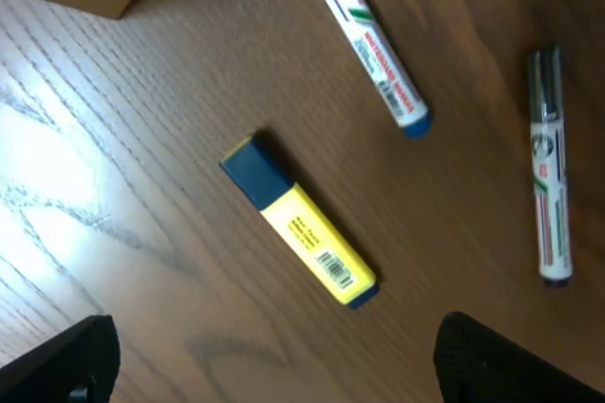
Operator: Which way in the image would the blue-tipped white marker near (367, 45) need to slide to cover the dark-capped white marker near (549, 166), left or right?
Robot: right
Operator: Pulling the dark-capped white marker near (549, 166) to centre it in the picture: is the trailing edge its left or right side?
Robot: right
Operator: Scanning this photo from top to bottom, which do you reach first, the dark-capped white marker near (549, 166) or the blue-tipped white marker near (367, 45)?
Robot: the blue-tipped white marker
Operator: If you scatter-plot the objects' pixel coordinates on matplotlib's default y-up axes without inverting them, which of the blue-tipped white marker near (367, 45) or the dark-capped white marker near (549, 166) is plotted higher?
Robot: the dark-capped white marker
